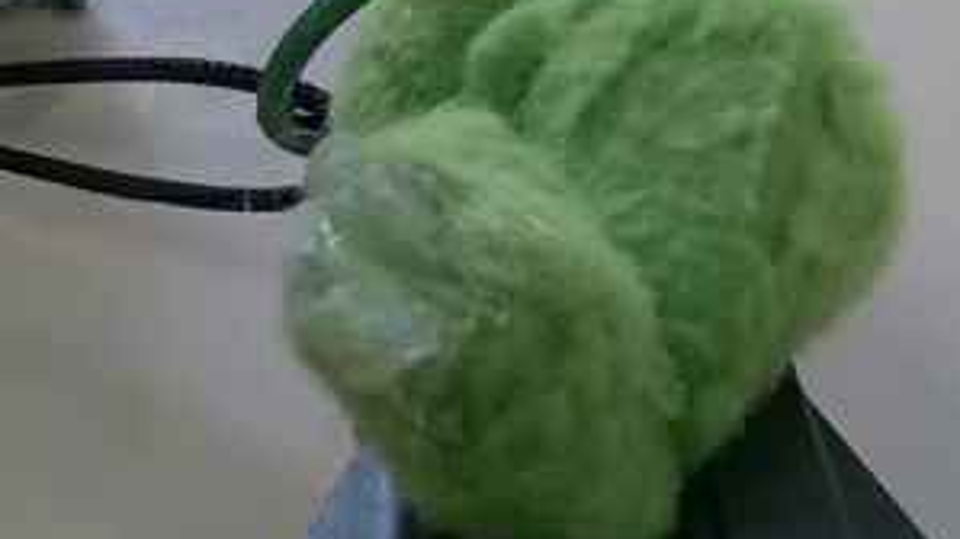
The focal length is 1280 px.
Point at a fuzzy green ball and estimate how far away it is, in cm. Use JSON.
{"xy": [592, 251], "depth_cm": 6.2}
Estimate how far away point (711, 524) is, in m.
0.068
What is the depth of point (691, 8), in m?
0.069
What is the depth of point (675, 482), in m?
0.069
